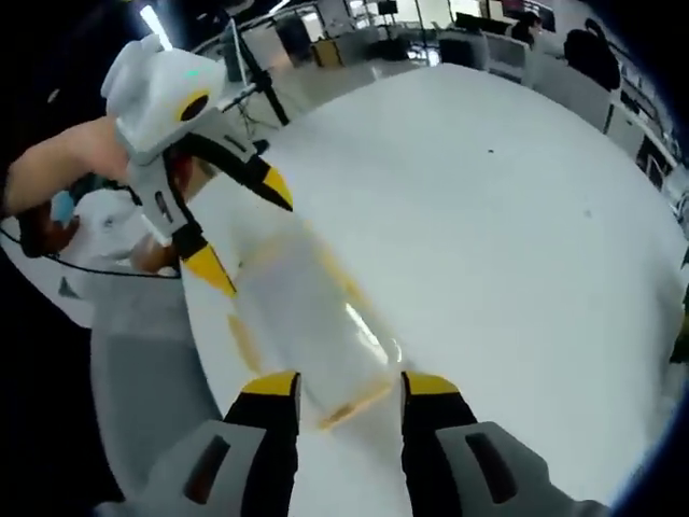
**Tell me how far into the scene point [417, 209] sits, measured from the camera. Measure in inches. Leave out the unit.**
11.6

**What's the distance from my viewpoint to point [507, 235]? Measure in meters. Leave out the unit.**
0.242

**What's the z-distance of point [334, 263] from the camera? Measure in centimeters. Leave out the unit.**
28.7

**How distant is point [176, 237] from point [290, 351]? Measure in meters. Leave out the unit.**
0.179

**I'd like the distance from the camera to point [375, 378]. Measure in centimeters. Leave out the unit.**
21.2

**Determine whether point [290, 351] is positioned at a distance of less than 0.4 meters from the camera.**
yes

